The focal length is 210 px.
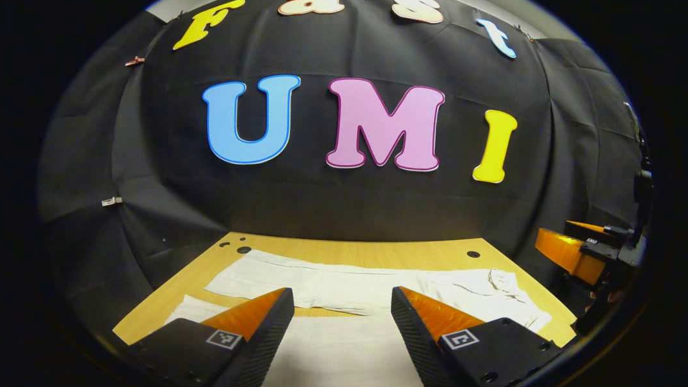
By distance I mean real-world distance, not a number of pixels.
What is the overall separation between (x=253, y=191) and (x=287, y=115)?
11.85 inches

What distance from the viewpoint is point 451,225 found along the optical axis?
0.673m

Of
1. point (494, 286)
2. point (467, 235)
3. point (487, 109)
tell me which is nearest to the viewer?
point (494, 286)

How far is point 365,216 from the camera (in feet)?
2.209

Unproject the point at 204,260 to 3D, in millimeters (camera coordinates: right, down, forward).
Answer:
(-468, 250, 540)

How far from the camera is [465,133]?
53.7cm

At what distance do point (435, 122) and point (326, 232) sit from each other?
0.550 meters

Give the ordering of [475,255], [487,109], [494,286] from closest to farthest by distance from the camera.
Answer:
1. [494,286]
2. [487,109]
3. [475,255]

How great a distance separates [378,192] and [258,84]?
1.709 ft

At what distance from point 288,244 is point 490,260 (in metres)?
0.734

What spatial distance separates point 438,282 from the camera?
0.478m

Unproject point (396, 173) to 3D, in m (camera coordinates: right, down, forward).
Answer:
(0.155, -0.069, 0.595)

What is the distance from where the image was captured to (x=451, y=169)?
581 mm

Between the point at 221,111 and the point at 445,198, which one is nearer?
the point at 221,111

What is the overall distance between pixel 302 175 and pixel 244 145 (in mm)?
208

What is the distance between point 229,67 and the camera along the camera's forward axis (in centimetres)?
45.5

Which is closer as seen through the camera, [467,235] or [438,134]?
[438,134]

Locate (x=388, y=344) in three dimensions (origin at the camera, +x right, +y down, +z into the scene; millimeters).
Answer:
(87, 334, 292)

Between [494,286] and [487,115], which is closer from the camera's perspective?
[494,286]

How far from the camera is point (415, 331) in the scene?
0.089 meters

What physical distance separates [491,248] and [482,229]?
3.83 inches

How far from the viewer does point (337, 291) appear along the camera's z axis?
0.465 metres

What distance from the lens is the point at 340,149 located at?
56.0 cm
